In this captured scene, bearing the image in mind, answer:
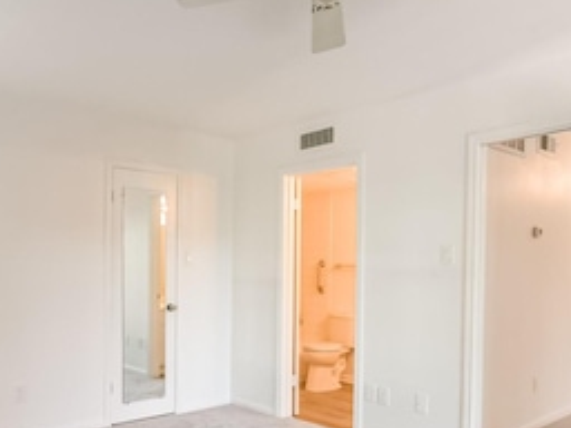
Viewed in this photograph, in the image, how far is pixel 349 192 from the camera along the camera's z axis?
21.3ft

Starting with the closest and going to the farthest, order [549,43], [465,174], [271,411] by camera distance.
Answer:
[549,43], [465,174], [271,411]

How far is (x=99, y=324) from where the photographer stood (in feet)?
13.7

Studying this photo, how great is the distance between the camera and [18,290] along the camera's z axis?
147 inches

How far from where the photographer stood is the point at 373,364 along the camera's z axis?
163 inches

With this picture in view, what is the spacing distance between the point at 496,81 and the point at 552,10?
0.91 metres

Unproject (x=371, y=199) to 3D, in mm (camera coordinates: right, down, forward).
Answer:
(579, -82, 4253)

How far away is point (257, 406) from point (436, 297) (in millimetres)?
1947

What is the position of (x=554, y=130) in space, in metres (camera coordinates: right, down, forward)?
(1.46, -0.44, 3.47)

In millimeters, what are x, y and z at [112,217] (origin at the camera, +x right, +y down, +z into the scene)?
(-1395, 39, 4308)

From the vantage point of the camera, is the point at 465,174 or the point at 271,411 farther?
the point at 271,411

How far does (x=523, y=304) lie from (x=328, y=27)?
2.97 meters

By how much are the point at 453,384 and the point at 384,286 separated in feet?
2.61

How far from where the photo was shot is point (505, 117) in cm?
365

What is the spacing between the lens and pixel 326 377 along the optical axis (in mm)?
5761

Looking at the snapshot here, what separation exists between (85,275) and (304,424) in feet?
6.95

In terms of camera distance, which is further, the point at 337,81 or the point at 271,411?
the point at 271,411

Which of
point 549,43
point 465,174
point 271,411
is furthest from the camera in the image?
point 271,411

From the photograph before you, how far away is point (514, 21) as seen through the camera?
2892 mm

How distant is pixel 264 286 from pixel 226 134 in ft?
4.60

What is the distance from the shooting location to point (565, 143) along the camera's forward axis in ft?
16.3

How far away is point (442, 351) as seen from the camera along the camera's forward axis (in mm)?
3809

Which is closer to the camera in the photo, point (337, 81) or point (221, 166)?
point (337, 81)
